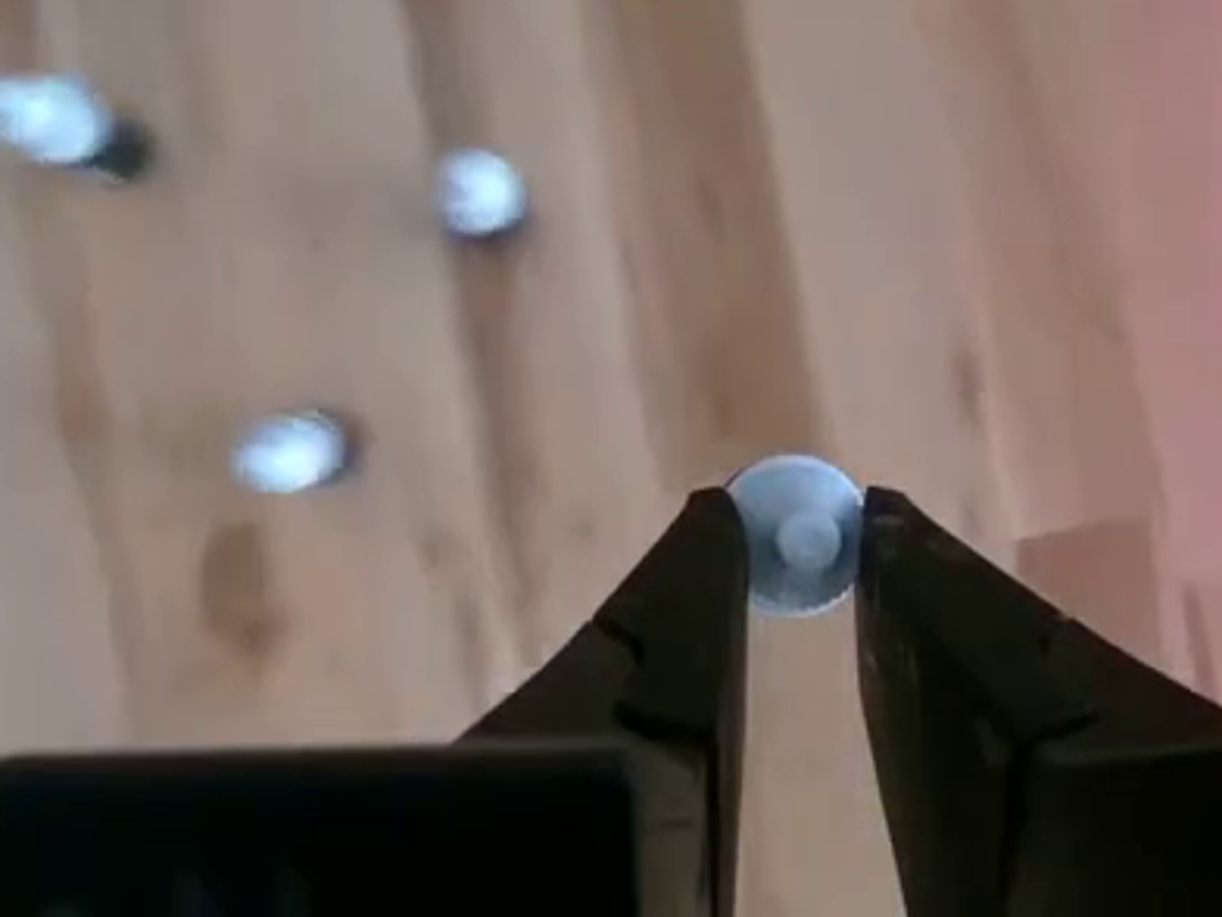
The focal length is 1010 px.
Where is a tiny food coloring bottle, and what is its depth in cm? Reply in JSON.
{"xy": [790, 538], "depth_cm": 10.0}
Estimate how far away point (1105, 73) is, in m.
0.27
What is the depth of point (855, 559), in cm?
9.9
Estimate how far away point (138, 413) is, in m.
0.25
